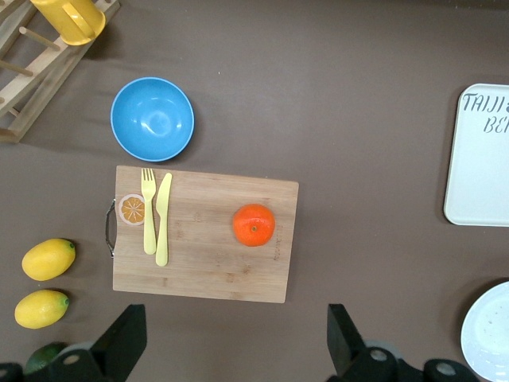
The off-center distance of the board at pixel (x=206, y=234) from the gripper centerline is 0.084 m left.
The approach depth from the fingertips to the board is about 0.403 m.
